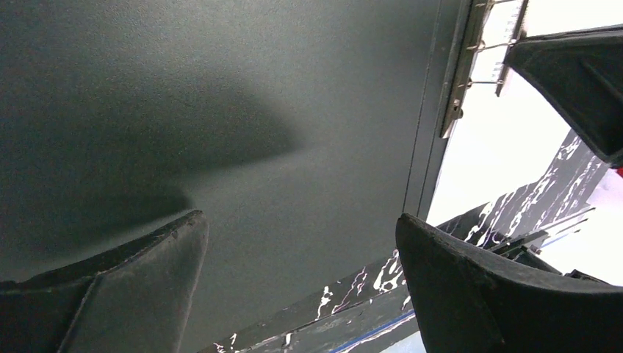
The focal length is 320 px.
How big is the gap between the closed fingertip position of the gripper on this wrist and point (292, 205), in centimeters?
4.5

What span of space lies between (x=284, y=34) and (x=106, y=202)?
10.7cm

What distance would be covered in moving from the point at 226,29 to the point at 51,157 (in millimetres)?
83

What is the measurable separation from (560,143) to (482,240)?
144mm

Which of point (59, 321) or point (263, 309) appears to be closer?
point (59, 321)

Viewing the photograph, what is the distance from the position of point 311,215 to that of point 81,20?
14.9 cm

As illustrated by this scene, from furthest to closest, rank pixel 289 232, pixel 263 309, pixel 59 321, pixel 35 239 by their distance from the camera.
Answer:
pixel 263 309
pixel 289 232
pixel 35 239
pixel 59 321

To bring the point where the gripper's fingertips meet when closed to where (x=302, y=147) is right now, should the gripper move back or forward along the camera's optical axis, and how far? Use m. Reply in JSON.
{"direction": "forward", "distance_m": 0.026}

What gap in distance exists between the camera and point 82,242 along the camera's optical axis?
0.14 m

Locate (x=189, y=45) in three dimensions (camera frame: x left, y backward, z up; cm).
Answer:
(4.5, -12.3, 5.2)

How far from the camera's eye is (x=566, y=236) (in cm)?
63.1

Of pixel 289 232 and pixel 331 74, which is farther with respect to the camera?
pixel 289 232

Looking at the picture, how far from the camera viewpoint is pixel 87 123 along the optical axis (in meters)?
0.12

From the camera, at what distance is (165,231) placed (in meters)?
0.11

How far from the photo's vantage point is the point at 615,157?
163mm

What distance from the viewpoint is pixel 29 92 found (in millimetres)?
105

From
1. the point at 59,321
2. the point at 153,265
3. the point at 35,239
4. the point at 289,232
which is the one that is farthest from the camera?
the point at 289,232

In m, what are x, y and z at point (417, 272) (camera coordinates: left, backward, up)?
(-0.043, -0.123, -0.036)

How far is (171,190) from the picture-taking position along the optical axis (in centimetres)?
14.9

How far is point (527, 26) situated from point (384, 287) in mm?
249

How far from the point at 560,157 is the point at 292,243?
0.39 metres

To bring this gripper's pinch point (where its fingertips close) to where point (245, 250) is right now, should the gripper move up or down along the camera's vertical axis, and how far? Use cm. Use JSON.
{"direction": "down", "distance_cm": 2.5}

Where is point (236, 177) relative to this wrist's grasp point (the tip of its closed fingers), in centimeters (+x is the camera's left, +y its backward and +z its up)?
(3.3, -1.5, 1.9)

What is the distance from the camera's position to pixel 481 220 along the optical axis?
36.6 cm

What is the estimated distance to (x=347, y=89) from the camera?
171 mm

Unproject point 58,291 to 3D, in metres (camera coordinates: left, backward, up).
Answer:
(0.048, -0.061, -0.022)

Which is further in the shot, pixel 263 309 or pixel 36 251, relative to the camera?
pixel 263 309
